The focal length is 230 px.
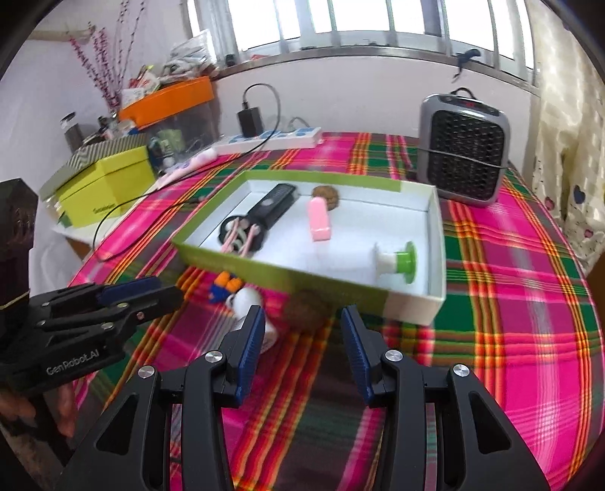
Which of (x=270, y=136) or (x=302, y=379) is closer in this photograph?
(x=302, y=379)

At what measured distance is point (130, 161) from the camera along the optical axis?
0.369 metres

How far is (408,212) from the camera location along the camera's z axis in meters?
0.236

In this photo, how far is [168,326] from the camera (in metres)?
0.177

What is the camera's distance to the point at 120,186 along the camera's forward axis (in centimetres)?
35.4

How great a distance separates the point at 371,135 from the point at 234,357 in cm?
51.3

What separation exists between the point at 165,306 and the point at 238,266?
6.8 cm

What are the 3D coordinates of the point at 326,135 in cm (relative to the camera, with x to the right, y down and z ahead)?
(5.8, -26.4, 47.5)

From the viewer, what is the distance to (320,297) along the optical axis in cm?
16.5

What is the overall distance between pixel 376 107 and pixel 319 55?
0.192 metres

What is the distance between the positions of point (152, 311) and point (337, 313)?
12.9 centimetres

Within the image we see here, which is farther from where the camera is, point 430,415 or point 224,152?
point 224,152

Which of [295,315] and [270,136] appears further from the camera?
[270,136]

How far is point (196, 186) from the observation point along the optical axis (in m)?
0.377

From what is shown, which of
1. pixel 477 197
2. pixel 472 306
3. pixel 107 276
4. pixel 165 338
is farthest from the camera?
pixel 107 276

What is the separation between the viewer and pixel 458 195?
0.227 m

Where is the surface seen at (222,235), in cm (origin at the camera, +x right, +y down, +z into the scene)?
(-7.6, -1.7, 21.7)

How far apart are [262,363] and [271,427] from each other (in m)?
0.046

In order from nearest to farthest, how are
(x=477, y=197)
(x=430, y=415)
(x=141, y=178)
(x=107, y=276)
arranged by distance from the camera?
(x=430, y=415) → (x=477, y=197) → (x=107, y=276) → (x=141, y=178)

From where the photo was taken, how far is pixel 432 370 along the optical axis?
0.229 feet

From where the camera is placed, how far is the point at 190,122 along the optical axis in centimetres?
50.4

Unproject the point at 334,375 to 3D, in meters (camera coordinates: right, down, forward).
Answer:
(0.022, 0.079, 0.134)

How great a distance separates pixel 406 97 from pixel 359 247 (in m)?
0.467
